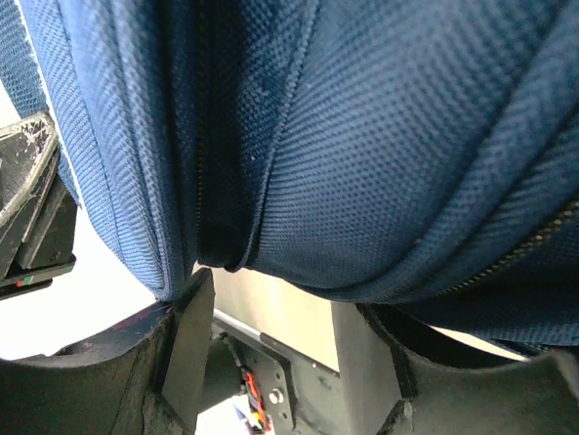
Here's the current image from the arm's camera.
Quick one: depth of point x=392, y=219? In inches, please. Roughly 2.5 in
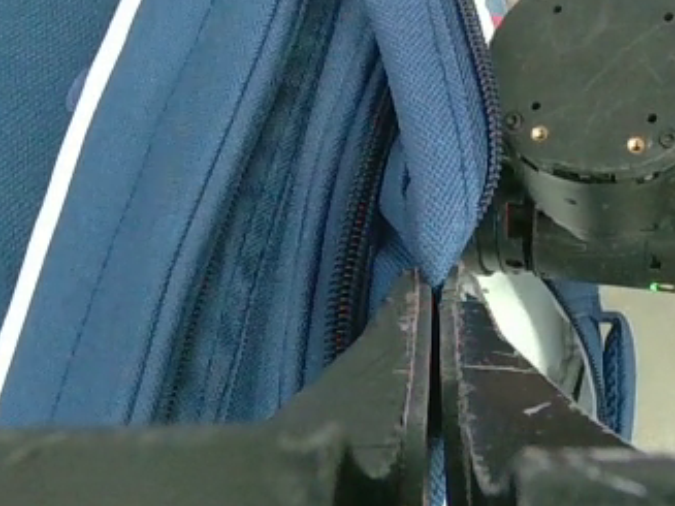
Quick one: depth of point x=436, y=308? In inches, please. Roughly 4.8 in
